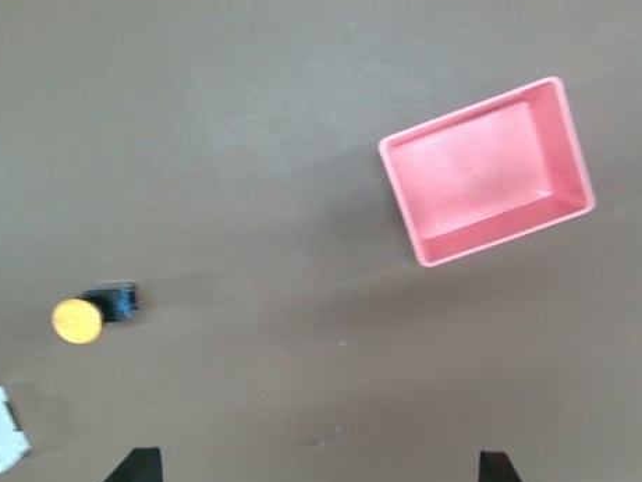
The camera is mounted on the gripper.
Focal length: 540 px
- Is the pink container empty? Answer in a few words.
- Yes, it is empty.
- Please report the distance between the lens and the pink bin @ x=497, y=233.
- It's about 0.439 meters away.
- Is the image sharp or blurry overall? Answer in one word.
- Blurry
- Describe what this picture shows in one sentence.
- An empty pink rectangular bin sits on a plain grey-brown surface with a small dark object with a round yellow top, part of a pale blue-white object at the left edge, and dark gripper tips at the bottom.
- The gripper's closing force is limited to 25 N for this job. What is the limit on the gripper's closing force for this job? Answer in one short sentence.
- The closing force is limited to 25 N.
